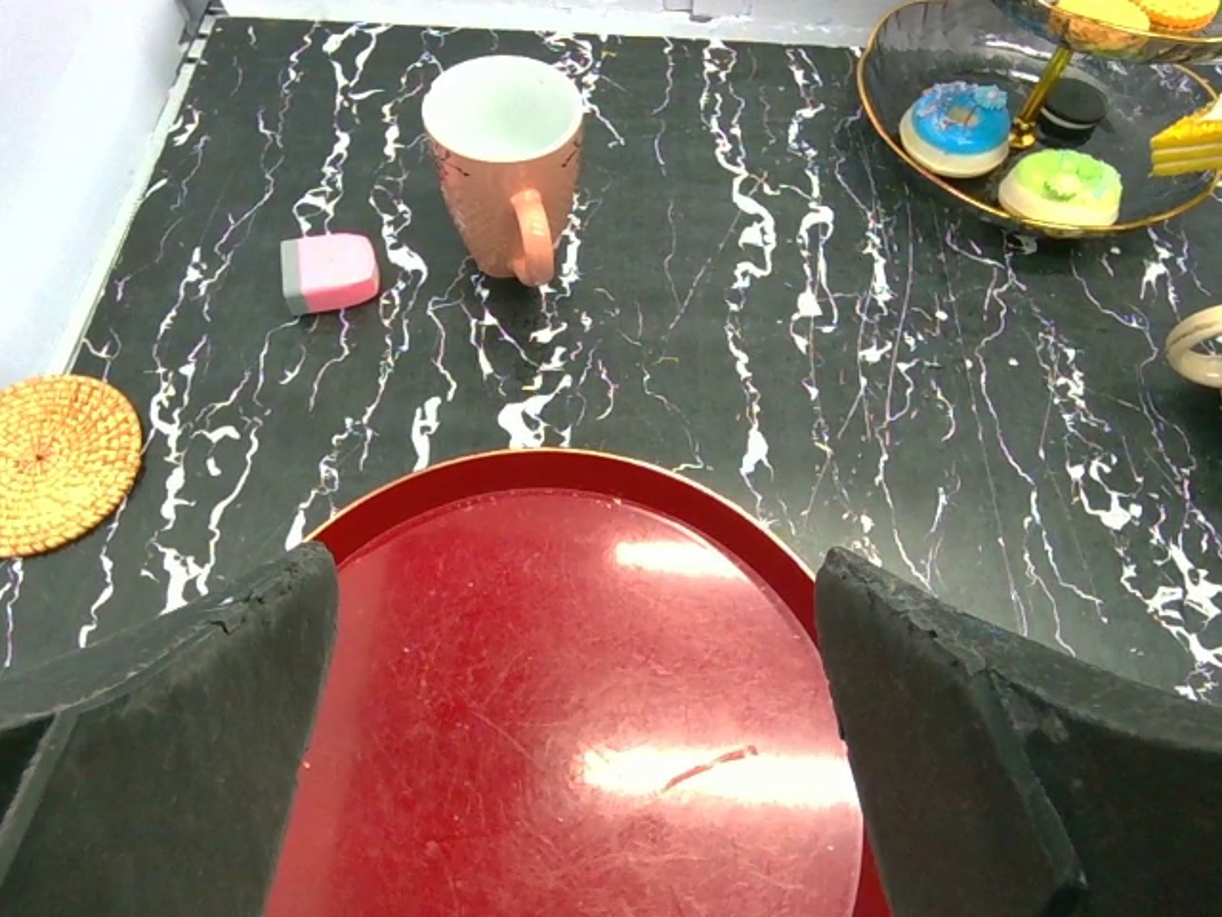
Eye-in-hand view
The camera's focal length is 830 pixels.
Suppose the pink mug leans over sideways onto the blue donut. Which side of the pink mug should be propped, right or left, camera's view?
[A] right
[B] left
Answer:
[A] right
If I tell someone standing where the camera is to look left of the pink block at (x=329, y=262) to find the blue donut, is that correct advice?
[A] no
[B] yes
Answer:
[A] no
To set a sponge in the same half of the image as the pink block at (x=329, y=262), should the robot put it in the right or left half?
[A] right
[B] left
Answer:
[B] left
